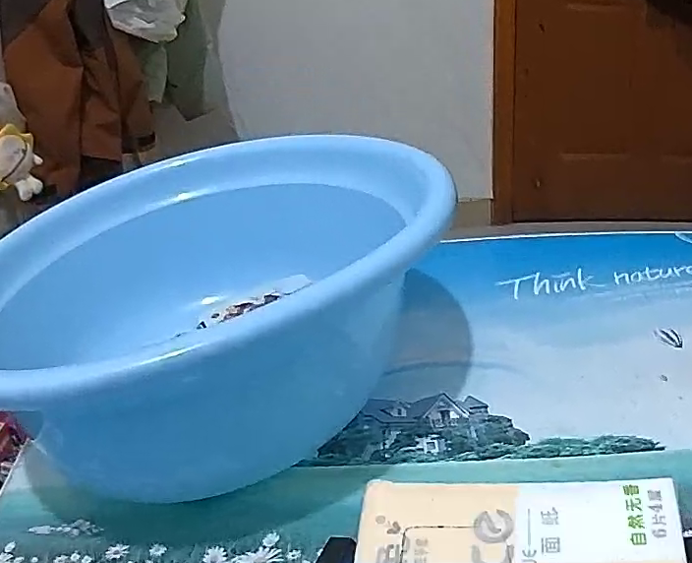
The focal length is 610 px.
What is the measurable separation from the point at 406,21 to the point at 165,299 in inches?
54.76

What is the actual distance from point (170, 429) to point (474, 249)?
289mm

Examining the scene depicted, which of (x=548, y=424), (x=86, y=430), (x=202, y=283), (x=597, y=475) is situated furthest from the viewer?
(x=202, y=283)

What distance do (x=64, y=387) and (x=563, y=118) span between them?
166.5cm

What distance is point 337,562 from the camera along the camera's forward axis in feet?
0.34

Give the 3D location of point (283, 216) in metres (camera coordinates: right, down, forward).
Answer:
(-0.040, -0.041, 0.375)

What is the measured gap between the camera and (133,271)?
37.0cm

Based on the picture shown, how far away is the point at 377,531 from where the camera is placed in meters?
0.11

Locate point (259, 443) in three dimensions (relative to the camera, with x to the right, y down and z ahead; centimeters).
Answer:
(-3.3, 5.7, 21.3)

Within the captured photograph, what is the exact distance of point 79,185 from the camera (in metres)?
1.15

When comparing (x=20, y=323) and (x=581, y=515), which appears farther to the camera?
(x=20, y=323)

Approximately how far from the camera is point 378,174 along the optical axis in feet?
1.07

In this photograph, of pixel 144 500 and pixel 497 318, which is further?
pixel 497 318

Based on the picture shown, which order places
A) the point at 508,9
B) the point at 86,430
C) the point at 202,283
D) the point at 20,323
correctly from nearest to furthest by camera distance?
1. the point at 86,430
2. the point at 20,323
3. the point at 202,283
4. the point at 508,9

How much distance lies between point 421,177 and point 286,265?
0.12 m

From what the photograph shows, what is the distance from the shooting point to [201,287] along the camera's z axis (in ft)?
1.25

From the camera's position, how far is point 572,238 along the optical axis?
0.43m

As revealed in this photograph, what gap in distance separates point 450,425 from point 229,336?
133 mm

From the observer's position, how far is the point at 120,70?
1130mm

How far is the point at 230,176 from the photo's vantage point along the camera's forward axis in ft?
1.26

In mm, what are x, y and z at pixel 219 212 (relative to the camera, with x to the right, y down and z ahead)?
(-82, -46, 384)

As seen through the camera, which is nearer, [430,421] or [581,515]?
[581,515]

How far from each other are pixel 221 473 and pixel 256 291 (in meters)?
0.17
